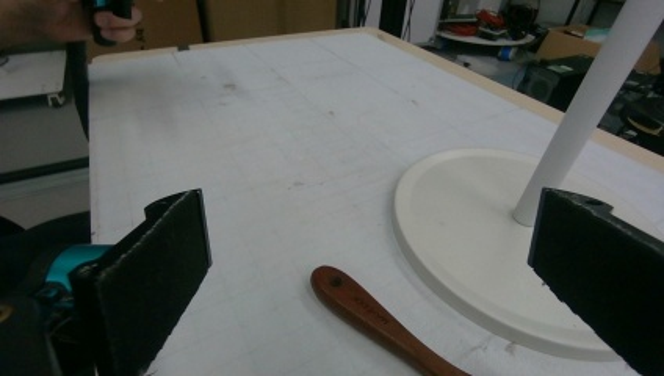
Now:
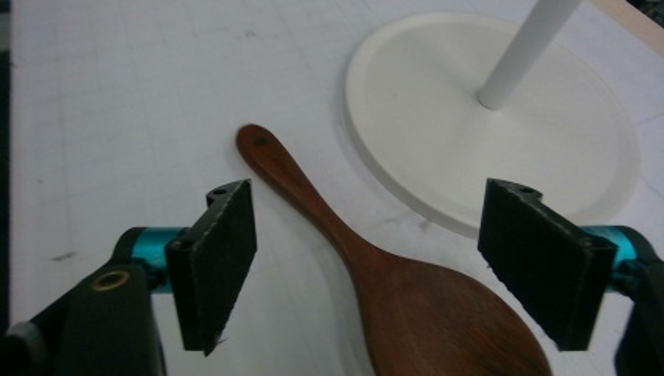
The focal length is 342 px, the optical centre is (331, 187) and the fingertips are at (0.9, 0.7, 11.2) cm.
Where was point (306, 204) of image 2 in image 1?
[396, 340]
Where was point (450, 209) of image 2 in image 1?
[530, 327]
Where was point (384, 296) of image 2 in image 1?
out of view
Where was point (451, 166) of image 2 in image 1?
[516, 284]
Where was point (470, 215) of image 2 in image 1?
[554, 332]
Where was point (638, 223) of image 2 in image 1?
out of view
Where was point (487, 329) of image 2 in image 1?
out of view
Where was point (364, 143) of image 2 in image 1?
[430, 271]
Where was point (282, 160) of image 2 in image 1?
[363, 298]
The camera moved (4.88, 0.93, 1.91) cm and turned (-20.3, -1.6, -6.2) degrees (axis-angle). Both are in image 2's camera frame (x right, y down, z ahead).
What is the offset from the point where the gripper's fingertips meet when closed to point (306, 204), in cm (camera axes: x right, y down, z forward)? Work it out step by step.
Match in image 1: (396, 340)
Lens distortion: small
With the camera's turn undone = (396, 340) rotated by (20.3, 1.6, 6.2) degrees = (391, 216)
Shift in x = 391 - 306 = 85 px
Pixels from centre = 391 - 331 = 60 px
Depth = (focal length * move right - pixels from centre * move ahead) / shift = (342 * 4.88 - 60 * 1.91) / 85 = (1668.96 - 114.6) / 85 = 1554.36 / 85 = 18.3 cm
Right of the camera = (x - centre x) * depth / focal length = (306 - 331) * 18.3 / 342 = -1.3 cm
Down from the camera = (y - centre y) * depth / focal length = (204 - 187) * 18.3 / 342 = 0.9 cm
From the fingertips = (right, down, depth) - fingertips = (-1.3, 0.9, 18.3) - (0.9, 0.7, 11.2) = (-2.2, 0.2, 7.1) cm
Between the fingers? no
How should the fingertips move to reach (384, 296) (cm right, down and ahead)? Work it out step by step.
Match in image 1: out of view, so can't triangulate
Depth ~ 15.9 cm
Right of the camera = (x - centre x) * depth / focal length = (384 - 331) * 15.9 / 342 = 2.5 cm
Down from the camera = (y - centre y) * depth / focal length = (296 - 187) * 15.9 / 342 = 5.1 cm
From the fingertips = (right, down, depth) - fingertips = (2.5, 5.1, 15.9) - (0.9, 0.7, 11.2) = (1.6, 4.4, 4.7) cm
Between the fingers? no
